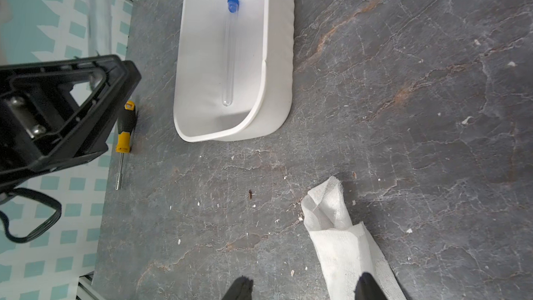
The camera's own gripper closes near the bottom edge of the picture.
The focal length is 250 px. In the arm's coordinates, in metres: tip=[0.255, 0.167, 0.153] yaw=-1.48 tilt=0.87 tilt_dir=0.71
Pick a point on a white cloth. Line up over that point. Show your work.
White cloth: pixel (347, 250)
Spot straight below the gripper: (395, 251)
Offset right in the image ≈ -0.026 m
Offset up in the image ≈ 0.002 m
Image right, in the arm's axes = (cos(yaw), sin(yaw)) = (cos(-1.48), sin(-1.48)) = (0.091, -0.996)
Image up, in the arm's axes = (-sin(yaw), cos(yaw)) = (0.996, 0.091)
Move = offset right · image right + offset up · image up = -0.026 · (0.091, -0.996) + 0.002 · (0.996, 0.091) = (0.000, 0.026) m
New position = tip + move = (0.255, 0.167) + (0.000, 0.026) = (0.255, 0.193) m
Length of the move = √(0.000² + 0.026²) = 0.026 m
Lined up to begin with (within 0.02 m)? 0.026 ≥ 0.02, so no
